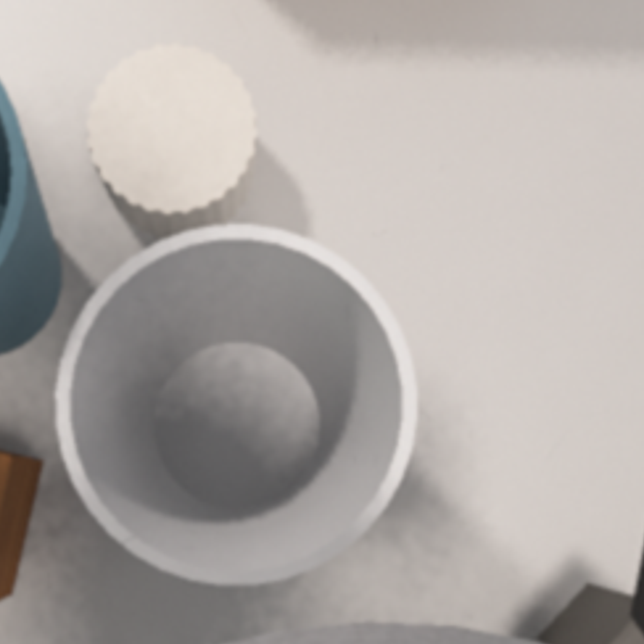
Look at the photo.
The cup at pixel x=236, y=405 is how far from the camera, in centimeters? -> 27.3 centimeters
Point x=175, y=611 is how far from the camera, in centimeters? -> 26.5 centimeters
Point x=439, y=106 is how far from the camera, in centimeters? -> 29.7 centimeters
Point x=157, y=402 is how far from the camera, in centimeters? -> 27.1 centimeters
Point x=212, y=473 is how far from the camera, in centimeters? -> 26.9 centimeters
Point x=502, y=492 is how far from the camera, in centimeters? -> 27.9 centimeters
